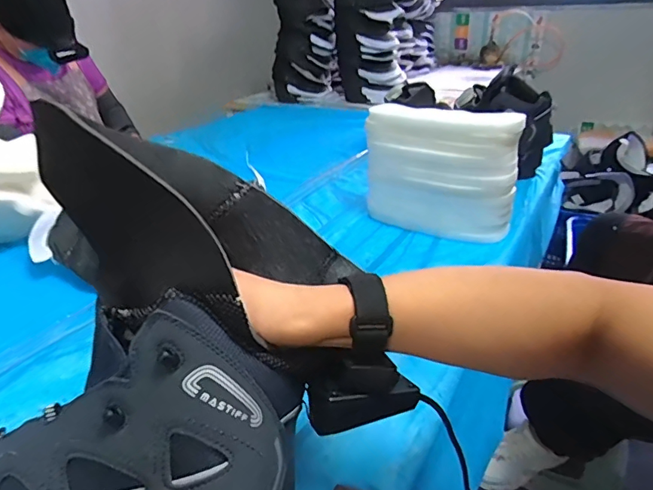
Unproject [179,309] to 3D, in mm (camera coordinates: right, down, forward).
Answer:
(-78, 34, 262)

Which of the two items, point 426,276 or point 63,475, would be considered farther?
point 426,276

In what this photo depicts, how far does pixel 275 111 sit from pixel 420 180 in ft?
3.834

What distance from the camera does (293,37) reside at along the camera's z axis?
1.888m

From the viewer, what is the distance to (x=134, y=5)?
2.458m

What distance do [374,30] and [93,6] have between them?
5.043 feet

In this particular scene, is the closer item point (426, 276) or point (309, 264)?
point (426, 276)

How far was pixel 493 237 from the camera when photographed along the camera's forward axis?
0.820 metres

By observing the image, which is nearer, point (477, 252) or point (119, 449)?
point (119, 449)

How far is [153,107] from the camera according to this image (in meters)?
2.729

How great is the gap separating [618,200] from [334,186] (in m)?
1.356

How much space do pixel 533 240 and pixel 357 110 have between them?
1.007 metres

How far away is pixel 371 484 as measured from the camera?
0.418 m

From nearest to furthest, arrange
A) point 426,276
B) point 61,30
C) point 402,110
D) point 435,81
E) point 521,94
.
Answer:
point 426,276 → point 402,110 → point 521,94 → point 61,30 → point 435,81

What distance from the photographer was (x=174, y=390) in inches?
10.12

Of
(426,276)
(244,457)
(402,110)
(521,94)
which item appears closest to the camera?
(244,457)

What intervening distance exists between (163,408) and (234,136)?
1.348 metres

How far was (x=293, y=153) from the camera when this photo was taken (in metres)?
1.386

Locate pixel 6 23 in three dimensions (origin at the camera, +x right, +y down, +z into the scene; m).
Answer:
(-0.845, -0.591, 1.305)

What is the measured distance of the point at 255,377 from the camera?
0.284 meters

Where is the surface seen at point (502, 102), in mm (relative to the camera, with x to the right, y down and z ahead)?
(393, -318, 1027)

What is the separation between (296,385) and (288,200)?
0.757m

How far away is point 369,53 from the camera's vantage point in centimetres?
181.5
